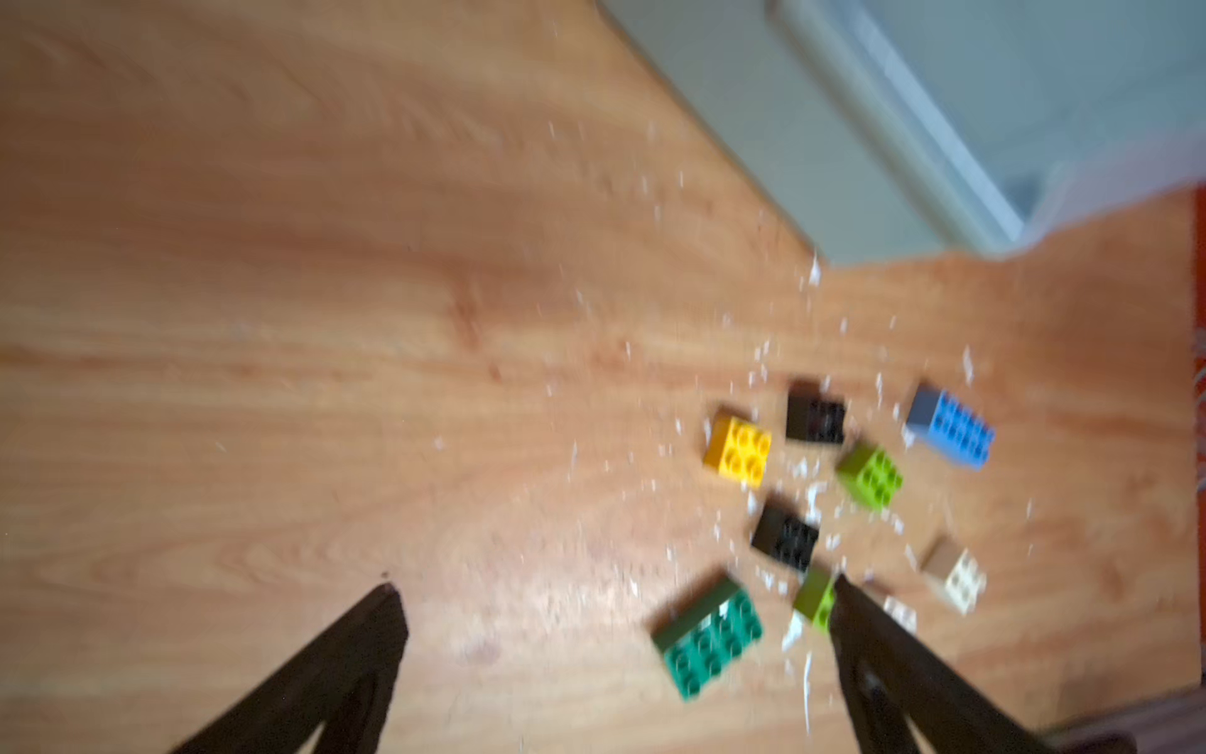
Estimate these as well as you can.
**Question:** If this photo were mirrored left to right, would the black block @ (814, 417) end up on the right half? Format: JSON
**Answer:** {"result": "no"}

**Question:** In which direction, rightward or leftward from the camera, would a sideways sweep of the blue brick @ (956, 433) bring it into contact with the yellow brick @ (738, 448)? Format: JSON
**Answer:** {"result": "leftward"}

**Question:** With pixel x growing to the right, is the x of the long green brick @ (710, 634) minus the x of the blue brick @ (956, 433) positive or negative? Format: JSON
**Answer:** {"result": "negative"}

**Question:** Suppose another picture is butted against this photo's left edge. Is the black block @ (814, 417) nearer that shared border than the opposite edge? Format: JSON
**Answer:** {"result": "no"}

